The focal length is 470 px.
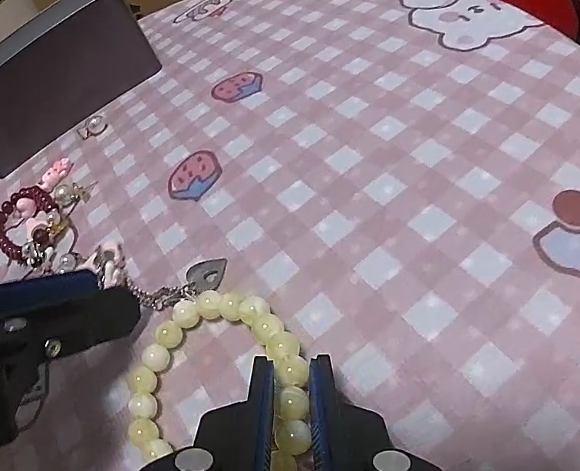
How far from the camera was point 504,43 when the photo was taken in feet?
0.673

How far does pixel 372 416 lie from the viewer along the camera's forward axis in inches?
3.74

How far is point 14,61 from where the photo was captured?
0.828 feet

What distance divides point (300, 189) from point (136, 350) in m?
0.087

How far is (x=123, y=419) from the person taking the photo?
0.477ft

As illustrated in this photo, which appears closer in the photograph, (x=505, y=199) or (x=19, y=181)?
(x=505, y=199)

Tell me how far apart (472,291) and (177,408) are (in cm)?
9.9

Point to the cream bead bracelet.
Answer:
[214,360]

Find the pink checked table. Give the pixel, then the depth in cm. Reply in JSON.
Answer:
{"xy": [444, 214], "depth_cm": 15.5}

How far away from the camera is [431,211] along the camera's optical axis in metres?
0.158

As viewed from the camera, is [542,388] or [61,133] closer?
[542,388]

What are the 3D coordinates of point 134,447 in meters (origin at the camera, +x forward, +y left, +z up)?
(0.137, 0.051, -0.068)

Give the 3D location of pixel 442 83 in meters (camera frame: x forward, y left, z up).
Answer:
(0.199, -0.068, 0.069)

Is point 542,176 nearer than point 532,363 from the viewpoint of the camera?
No

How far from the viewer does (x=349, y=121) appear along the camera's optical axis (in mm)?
201

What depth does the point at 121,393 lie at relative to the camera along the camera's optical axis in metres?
0.152

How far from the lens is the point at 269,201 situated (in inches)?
7.35

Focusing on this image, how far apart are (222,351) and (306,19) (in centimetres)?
22.0

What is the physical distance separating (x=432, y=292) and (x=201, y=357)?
77 mm
